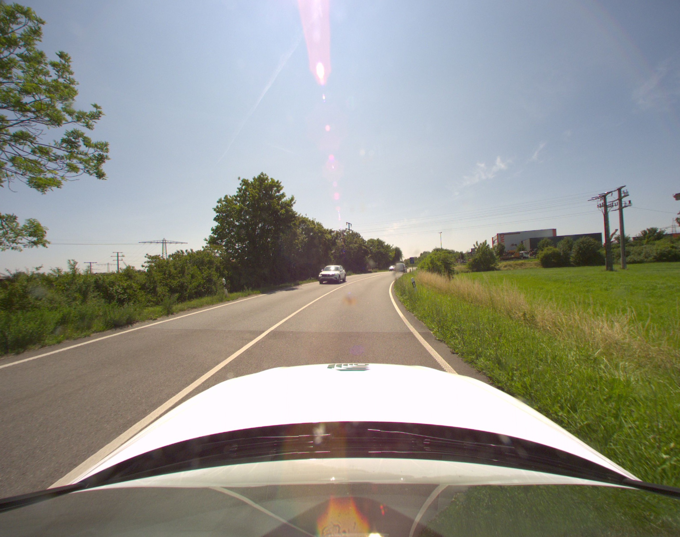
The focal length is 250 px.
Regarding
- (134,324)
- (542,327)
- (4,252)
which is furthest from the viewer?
(4,252)

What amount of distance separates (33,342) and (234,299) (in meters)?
6.98

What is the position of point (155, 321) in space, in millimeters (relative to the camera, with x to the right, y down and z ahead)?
(-5518, 1562, 7439)

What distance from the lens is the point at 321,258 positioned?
1335 inches

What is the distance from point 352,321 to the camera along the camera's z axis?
7.19 metres

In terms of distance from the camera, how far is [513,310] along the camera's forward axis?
6.45 m

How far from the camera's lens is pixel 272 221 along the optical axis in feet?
69.8

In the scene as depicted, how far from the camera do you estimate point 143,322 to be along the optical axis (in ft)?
23.5

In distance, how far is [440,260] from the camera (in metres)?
29.0

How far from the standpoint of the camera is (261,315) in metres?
8.24

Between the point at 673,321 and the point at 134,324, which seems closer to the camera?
the point at 134,324

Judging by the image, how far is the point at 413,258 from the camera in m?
35.3

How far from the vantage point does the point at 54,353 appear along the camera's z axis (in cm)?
464

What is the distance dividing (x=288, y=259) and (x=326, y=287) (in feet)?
28.2

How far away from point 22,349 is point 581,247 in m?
103

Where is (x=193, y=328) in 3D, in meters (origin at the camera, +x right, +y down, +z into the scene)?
(-3.87, 1.56, 6.50)

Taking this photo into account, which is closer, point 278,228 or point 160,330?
point 160,330

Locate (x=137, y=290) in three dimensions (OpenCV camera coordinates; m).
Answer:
(-7.76, 0.88, 9.54)

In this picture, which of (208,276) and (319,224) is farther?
(319,224)

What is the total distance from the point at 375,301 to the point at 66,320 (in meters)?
9.59

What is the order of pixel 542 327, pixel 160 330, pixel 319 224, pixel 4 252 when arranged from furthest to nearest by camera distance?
pixel 319 224 → pixel 4 252 → pixel 160 330 → pixel 542 327

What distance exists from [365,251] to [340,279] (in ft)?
105

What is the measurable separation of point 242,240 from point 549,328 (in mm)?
17825
